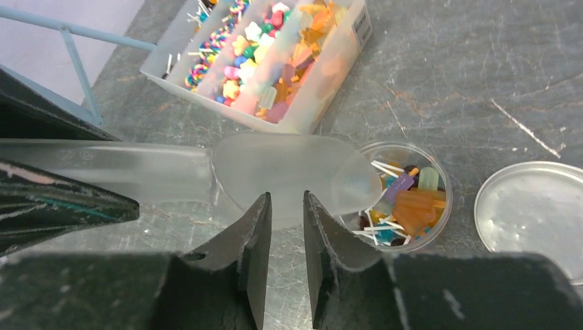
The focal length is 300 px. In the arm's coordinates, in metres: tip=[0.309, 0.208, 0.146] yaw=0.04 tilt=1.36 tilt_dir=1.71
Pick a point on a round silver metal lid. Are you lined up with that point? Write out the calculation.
Round silver metal lid: at (529, 199)
Spot straight below the gripper: (291, 202)
Error right in the image: about 0.133 m
Error up in the image: about 0.023 m
Image right, in the arm's axes = (cos(yaw), sin(yaw)) = (cos(0.04), sin(0.04)) = (0.999, 0.040)
Image up, in the arm's axes = (-sin(yaw), cos(yaw)) = (-0.040, 0.999)
Move = error right * image right + error up * image up = 0.133 * (0.999, 0.040) + 0.023 * (-0.040, 0.999) = (0.132, 0.028) m
Goal = tip + move = (0.309, 0.208) + (0.132, 0.028) = (0.441, 0.236) m
Distance to move = sqrt(0.132^2 + 0.028^2) = 0.135 m
Lined up (within 0.02 m)? 0.135 >= 0.02, so no
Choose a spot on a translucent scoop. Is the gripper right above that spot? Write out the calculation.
Translucent scoop: at (282, 164)
Spot straight below the gripper: (291, 202)
Error right in the image: about -0.003 m
Error up in the image: about 0.019 m
Image right, in the arm's axes = (cos(yaw), sin(yaw)) = (cos(0.04), sin(0.04)) = (0.999, 0.040)
Image up, in the arm's axes = (-sin(yaw), cos(yaw)) = (-0.040, 0.999)
Move = error right * image right + error up * image up = -0.003 * (0.999, 0.040) + 0.019 * (-0.040, 0.999) = (-0.004, 0.019) m
Goal = tip + move = (0.309, 0.208) + (-0.004, 0.019) = (0.305, 0.227) m
Distance to move = sqrt((-0.004)^2 + 0.019^2) = 0.019 m
Lined up (within 0.02 m)? 0.019 < 0.02, so yes
